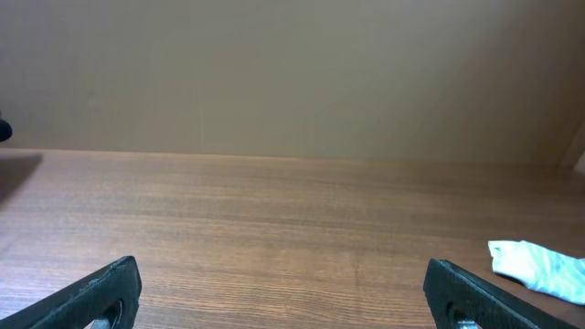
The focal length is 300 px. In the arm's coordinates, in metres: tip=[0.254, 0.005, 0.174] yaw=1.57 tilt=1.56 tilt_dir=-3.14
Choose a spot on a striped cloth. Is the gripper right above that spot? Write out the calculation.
Striped cloth: pixel (549, 270)
Where the gripper would land: below the image
Gap right in the image ≈ 0.291 m
Gap up in the image ≈ 0.177 m
Image right, in the arm's axes = (cos(yaw), sin(yaw)) = (cos(1.57), sin(1.57)) = (0.001, 1.000)
Image up, in the arm's axes = (-sin(yaw), cos(yaw)) = (-1.000, 0.001)
Move = gap right × image right + gap up × image up = 0.291 × (0.001, 1.000) + 0.177 × (-1.000, 0.001) = (-0.177, 0.291) m
Goal = tip + move = (0.254, 0.005) + (-0.177, 0.291) = (0.077, 0.296) m
Distance to move = √((-0.177)² + 0.291²) = 0.341 m
Lined up (within 0.02 m)? 0.341 ≥ 0.02, so no
